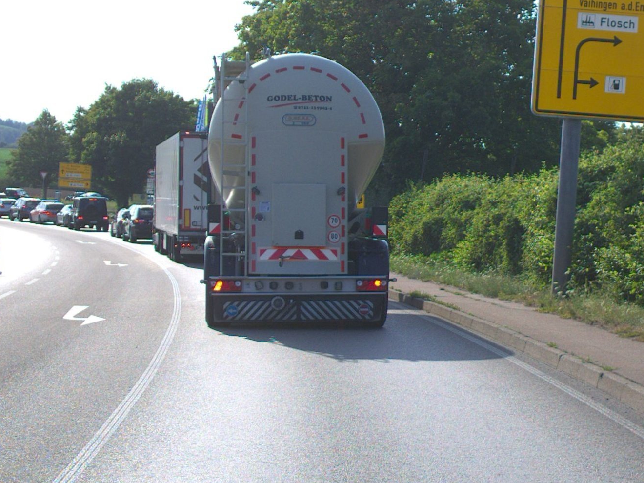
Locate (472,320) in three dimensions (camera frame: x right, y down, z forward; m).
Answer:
(2.18, 1.15, 24.30)

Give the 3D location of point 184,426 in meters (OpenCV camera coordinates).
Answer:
(-1.02, 1.36, 12.41)

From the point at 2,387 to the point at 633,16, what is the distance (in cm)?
1513

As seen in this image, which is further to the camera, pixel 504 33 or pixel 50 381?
pixel 504 33

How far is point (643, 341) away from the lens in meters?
19.5

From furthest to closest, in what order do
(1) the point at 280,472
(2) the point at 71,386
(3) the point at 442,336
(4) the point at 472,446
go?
(3) the point at 442,336 > (2) the point at 71,386 > (4) the point at 472,446 > (1) the point at 280,472

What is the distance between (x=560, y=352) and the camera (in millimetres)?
17612

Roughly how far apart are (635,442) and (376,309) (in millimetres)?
10984

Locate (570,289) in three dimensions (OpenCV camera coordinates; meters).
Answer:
(3.72, 0.71, 24.93)

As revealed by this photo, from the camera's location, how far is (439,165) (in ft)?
189

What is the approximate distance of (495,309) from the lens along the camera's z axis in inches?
1024

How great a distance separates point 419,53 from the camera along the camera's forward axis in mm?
58807

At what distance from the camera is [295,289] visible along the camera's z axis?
73.1 ft

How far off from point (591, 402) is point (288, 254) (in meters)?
8.74

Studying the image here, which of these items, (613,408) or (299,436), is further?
(613,408)

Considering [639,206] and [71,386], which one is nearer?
[71,386]

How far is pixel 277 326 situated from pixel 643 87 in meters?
7.88

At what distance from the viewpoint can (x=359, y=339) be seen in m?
21.6

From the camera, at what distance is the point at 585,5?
27.1 metres

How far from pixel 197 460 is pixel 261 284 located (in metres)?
11.8

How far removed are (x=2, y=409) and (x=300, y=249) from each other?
30.8ft

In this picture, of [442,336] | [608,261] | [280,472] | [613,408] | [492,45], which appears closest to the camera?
[280,472]

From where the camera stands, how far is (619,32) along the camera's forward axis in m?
27.1
